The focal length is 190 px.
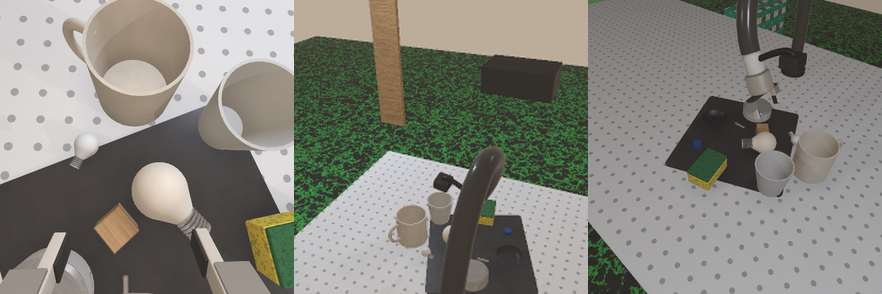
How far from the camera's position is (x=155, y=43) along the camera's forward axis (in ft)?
0.679

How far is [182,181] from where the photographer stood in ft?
0.589

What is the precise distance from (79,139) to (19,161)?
82mm

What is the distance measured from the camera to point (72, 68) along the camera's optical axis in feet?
0.781

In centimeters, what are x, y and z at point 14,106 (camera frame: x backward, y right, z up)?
(-22.2, -16.1, 4.9)

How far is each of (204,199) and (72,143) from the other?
0.558 feet

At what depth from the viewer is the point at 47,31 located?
242 mm

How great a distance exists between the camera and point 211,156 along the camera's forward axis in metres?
0.237

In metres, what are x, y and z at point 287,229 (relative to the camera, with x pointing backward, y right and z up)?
(-0.194, 0.137, -0.081)

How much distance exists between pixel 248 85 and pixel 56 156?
0.744 feet

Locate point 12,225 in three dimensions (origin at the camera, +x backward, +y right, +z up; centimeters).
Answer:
(-20.0, -14.8, -8.6)

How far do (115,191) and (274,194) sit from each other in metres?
0.194

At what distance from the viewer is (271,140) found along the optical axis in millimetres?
188

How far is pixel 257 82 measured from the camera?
0.652ft

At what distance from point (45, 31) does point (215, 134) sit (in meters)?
0.249

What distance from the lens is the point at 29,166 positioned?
0.701 ft

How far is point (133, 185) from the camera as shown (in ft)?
0.608

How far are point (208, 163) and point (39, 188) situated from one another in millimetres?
200
